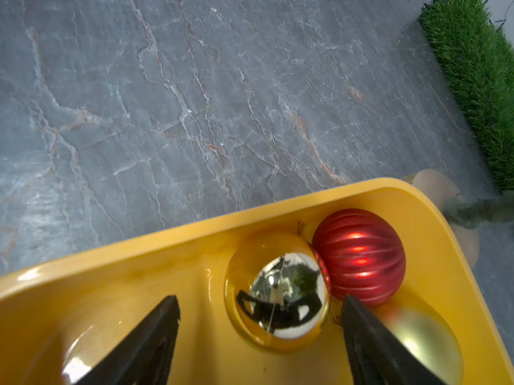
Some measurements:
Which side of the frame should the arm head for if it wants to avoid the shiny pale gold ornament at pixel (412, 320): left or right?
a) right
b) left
b) left
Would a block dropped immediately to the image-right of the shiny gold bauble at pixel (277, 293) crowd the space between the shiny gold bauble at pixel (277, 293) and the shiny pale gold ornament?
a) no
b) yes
b) yes
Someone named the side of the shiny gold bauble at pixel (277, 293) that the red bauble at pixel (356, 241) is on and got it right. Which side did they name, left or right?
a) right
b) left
a) right
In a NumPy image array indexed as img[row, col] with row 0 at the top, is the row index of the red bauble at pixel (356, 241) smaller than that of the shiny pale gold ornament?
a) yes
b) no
a) yes
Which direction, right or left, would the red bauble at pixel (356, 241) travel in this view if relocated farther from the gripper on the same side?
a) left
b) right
b) right
